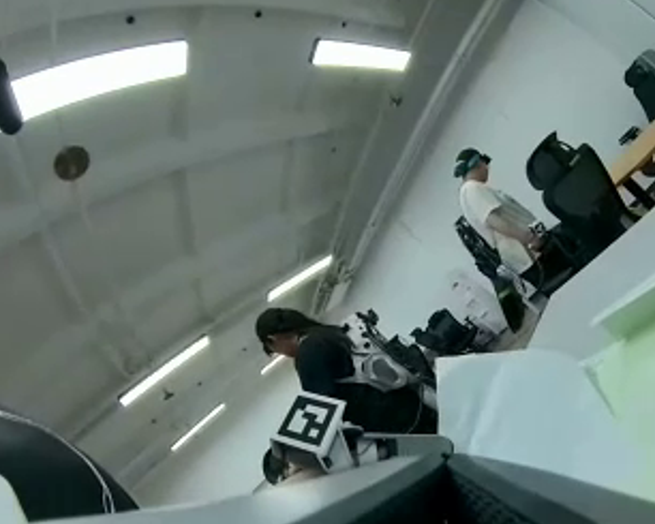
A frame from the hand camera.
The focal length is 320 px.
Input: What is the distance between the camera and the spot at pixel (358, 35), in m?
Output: 3.428
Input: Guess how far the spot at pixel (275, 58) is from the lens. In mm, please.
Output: 3098
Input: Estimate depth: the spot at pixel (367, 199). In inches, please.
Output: 189.4
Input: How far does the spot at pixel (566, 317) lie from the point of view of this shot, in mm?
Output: 598
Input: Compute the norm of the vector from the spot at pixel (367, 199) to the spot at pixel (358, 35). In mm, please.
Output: 2191
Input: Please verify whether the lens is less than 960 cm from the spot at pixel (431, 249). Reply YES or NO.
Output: YES.
